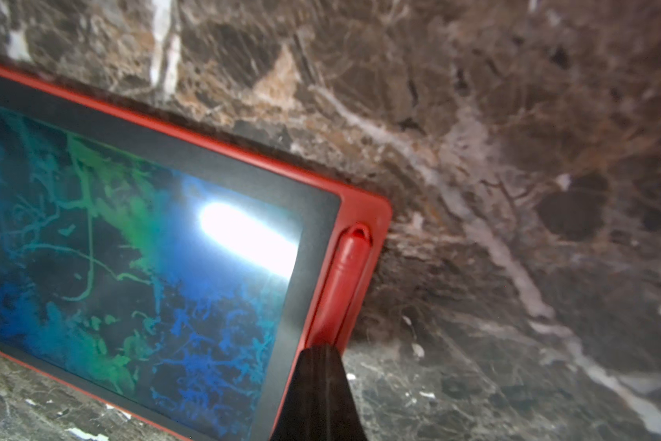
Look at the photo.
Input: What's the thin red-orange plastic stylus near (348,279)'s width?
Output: It's about 0.011 meters across.
